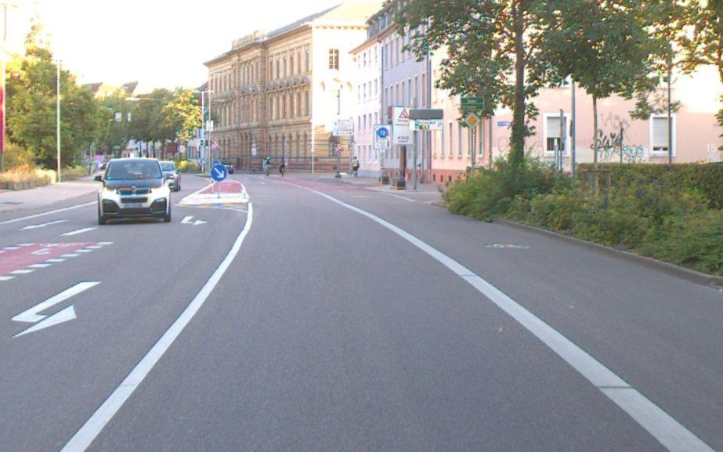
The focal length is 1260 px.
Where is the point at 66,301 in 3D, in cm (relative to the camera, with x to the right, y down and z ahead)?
(-321, 78, 1389)

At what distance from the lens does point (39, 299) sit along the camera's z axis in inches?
560

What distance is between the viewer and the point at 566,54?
27.5 metres

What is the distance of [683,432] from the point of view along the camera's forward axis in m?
7.33

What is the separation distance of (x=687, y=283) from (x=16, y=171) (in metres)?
56.9

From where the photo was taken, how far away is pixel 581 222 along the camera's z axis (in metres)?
25.9

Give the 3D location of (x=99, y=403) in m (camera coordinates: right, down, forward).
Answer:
(-1.66, 1.07, 8.08)

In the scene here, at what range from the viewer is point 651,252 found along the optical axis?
2014 cm

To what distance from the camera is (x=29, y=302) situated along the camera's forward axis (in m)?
13.8

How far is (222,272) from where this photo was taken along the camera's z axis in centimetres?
1737

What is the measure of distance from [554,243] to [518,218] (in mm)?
7814

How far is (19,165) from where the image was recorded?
225 ft

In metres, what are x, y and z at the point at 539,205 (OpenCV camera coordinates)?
(4.20, -0.46, 29.85)

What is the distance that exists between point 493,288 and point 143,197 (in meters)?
17.7

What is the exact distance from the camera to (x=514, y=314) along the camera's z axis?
1276 centimetres
